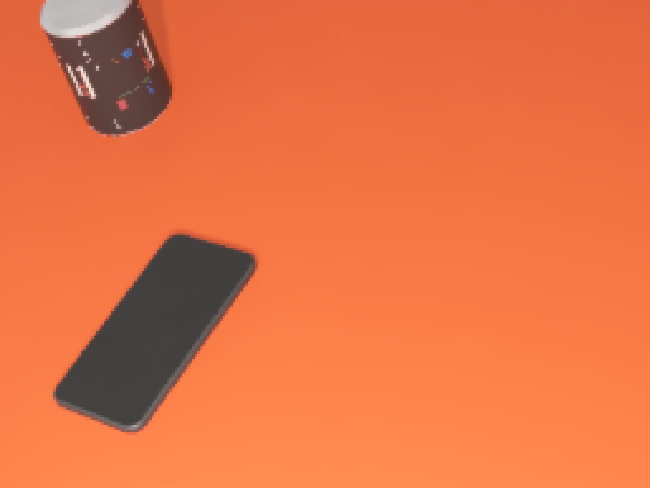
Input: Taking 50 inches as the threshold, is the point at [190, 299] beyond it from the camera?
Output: no
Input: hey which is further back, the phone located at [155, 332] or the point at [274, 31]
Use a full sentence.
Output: Ranking the phone located at [155, 332] and the point at [274, 31] by depth, the farther comes out as the point at [274, 31].
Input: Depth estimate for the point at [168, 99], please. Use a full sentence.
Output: Along the camera's viewing axis, the point at [168, 99] is 43.8 inches out.
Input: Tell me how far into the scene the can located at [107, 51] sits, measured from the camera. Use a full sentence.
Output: The range from the camera to the can located at [107, 51] is 41.2 inches.
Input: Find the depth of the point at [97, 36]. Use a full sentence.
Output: The point at [97, 36] has a depth from the camera of 40.7 inches.
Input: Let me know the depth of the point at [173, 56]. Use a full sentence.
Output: As far as I can tell, the point at [173, 56] is 45.7 inches from the camera.
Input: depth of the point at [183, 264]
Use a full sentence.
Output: The depth of the point at [183, 264] is 39.0 inches.
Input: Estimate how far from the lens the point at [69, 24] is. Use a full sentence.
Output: The camera depth at the point at [69, 24] is 40.8 inches.
